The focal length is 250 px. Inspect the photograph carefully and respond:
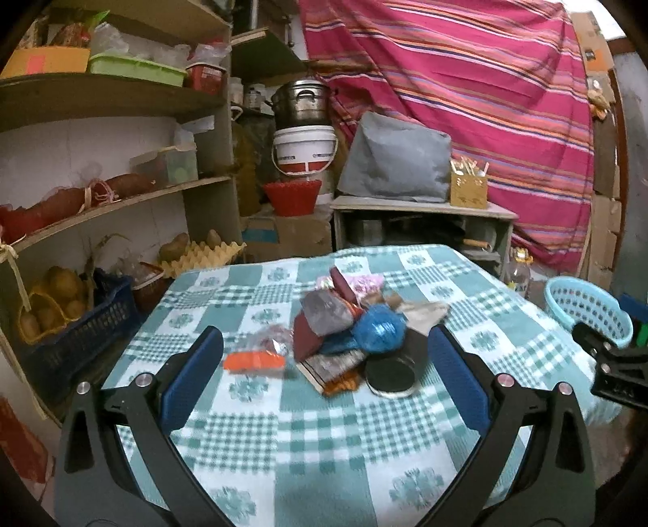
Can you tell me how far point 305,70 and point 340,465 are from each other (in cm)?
152.4

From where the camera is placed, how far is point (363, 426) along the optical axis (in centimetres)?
20.3

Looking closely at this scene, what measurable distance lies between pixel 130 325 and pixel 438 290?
669mm

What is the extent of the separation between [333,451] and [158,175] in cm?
77.3

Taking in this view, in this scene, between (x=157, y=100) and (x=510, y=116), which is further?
(x=510, y=116)

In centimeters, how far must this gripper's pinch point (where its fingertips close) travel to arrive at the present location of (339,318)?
11.7

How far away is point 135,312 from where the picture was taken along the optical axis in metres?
0.455

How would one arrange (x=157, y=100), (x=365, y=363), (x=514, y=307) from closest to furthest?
(x=365, y=363)
(x=514, y=307)
(x=157, y=100)

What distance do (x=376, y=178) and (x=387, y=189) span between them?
0.072 m

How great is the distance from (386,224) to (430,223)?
0.762ft

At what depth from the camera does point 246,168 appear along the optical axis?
0.999 meters

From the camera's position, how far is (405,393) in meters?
0.233

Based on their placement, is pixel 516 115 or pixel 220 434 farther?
pixel 516 115

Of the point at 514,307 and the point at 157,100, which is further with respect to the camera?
the point at 157,100

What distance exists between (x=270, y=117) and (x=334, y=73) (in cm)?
42.9

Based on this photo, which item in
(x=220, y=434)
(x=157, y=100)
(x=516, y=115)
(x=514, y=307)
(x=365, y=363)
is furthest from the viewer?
(x=516, y=115)

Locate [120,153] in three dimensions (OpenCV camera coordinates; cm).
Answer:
(-63.8, -32.8, 54.1)

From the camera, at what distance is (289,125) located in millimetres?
997

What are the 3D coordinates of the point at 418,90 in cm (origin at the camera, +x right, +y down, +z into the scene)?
(47.0, -83.1, 97.3)

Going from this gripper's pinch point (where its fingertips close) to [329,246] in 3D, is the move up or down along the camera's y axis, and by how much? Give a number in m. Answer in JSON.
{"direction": "up", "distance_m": 0.076}

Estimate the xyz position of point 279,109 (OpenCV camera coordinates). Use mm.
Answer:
(-199, -675, 980)

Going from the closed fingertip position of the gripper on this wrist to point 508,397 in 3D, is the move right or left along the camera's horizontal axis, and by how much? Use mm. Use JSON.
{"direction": "right", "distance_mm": 58}

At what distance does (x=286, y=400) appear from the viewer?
0.240 metres

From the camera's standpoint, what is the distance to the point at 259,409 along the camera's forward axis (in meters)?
0.226

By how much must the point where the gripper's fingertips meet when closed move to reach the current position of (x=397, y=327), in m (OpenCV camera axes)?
(0.065, 0.025, 0.076)

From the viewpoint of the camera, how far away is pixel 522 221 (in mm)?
1069

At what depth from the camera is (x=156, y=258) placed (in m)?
0.777
